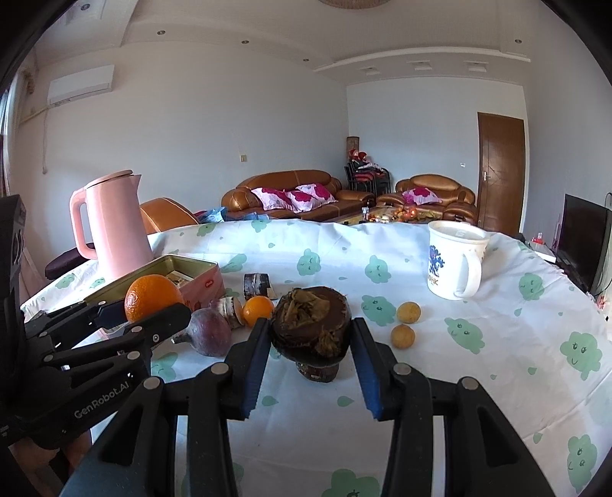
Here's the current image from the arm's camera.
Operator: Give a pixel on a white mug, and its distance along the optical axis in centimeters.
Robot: [455, 263], 27.0 cm
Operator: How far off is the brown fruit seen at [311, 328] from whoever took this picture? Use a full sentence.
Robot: In camera coordinates, the brown fruit seen at [311, 328] has a depth of 10.6 cm.
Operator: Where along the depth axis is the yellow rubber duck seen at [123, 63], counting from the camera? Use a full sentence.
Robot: I can't see the yellow rubber duck here.
